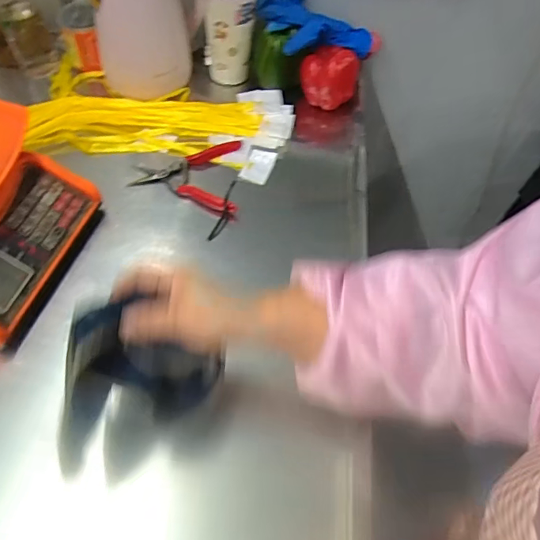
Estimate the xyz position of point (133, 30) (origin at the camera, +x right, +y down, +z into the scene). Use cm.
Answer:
(-19.4, -34.0, 62.3)

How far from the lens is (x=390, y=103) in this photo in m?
0.865

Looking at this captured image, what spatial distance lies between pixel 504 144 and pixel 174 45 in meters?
0.669

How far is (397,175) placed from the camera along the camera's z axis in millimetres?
1038

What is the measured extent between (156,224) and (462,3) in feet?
1.775

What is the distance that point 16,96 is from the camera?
2.466ft

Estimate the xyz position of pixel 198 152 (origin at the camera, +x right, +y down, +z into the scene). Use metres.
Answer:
(-0.108, -0.177, 0.680)

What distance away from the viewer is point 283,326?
1.295ft

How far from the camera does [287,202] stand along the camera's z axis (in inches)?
42.72

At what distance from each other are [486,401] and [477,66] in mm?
620

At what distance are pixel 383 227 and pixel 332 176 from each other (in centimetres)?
22.4

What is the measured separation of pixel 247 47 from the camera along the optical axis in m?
0.706

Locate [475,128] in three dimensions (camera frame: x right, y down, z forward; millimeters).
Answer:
(393, -273, 902)

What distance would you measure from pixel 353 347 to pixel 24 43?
77.2 centimetres

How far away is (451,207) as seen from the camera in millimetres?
1106

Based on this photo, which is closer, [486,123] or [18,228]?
[18,228]

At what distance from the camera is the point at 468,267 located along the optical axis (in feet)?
1.206

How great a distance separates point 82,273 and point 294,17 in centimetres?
48.6

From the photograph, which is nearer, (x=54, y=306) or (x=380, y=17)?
(x=54, y=306)

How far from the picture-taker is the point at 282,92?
0.739m

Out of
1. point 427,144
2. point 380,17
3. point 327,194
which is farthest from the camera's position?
point 327,194

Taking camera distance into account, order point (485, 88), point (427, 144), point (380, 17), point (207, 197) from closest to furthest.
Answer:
point (207, 197), point (380, 17), point (485, 88), point (427, 144)

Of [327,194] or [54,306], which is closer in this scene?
[54,306]
